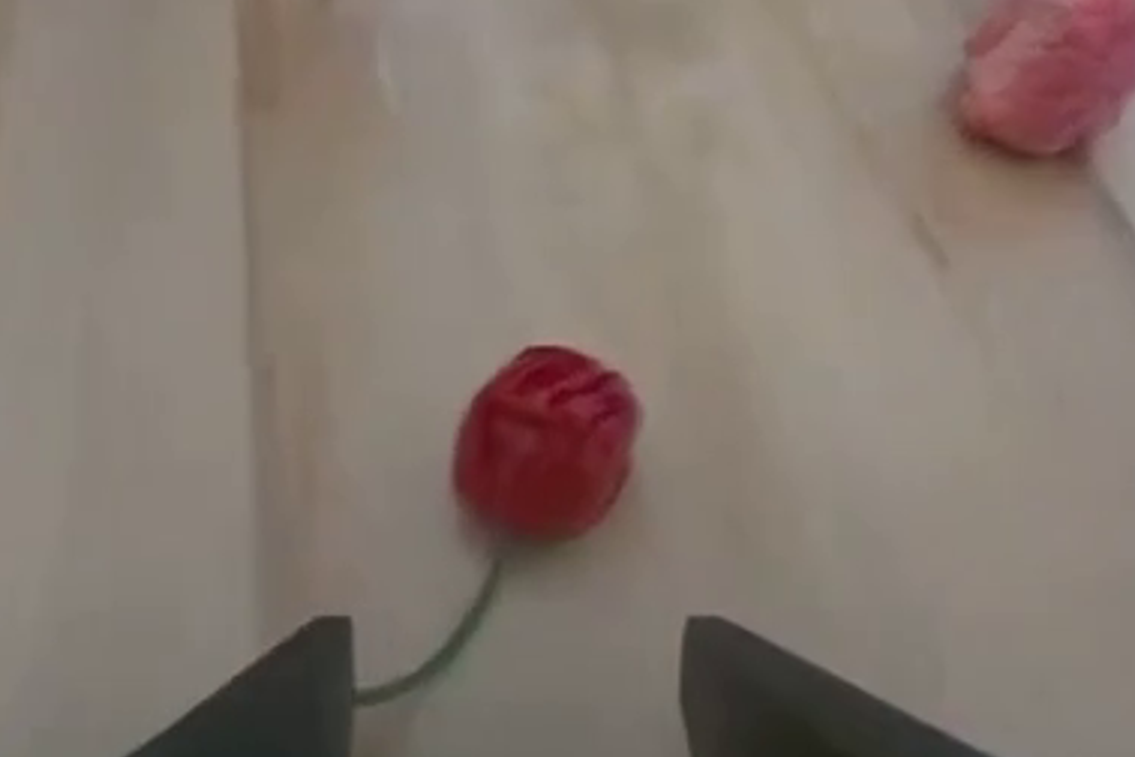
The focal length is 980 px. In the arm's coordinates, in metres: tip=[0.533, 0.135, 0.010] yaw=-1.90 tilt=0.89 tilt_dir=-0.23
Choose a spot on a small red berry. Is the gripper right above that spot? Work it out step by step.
Small red berry: pixel (544, 437)
Spot straight below the gripper: (538, 688)
Error right in the image ≈ 0.002 m
Error up in the image ≈ 0.028 m
Image right, in the arm's axes = (cos(yaw), sin(yaw)) = (cos(-1.90), sin(-1.90)) = (-0.323, -0.946)
Image up, in the arm's axes = (-sin(yaw), cos(yaw)) = (0.946, -0.323)
Move = error right × image right + error up × image up = 0.002 × (-0.323, -0.946) + 0.028 × (0.946, -0.323) = (0.026, -0.011) m
Target = tip + move = (0.533, 0.135) + (0.026, -0.011) = (0.559, 0.124) m
Length of the move = √(0.026² + (-0.011)²) = 0.028 m
Lined up (within 0.02 m)? 0.028 ≥ 0.02, so no
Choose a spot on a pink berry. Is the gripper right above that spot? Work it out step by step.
Pink berry: pixel (1052, 46)
Spot straight below the gripper: (538, 688)
Error right in the image ≈ 0.082 m
Error up in the image ≈ 0.092 m
Image right, in the arm's axes = (cos(yaw), sin(yaw)) = (cos(-1.90), sin(-1.90)) = (-0.323, -0.946)
Image up, in the arm's axes = (-sin(yaw), cos(yaw)) = (0.946, -0.323)
Move = error right × image right + error up × image up = 0.082 × (-0.323, -0.946) + 0.092 × (0.946, -0.323) = (0.061, -0.107) m
Target = tip + move = (0.533, 0.135) + (0.061, -0.107) = (0.594, 0.028) m
Length of the move = √(0.061² + (-0.107)²) = 0.123 m
Lined up (within 0.02 m)? 0.123 ≥ 0.02, so no
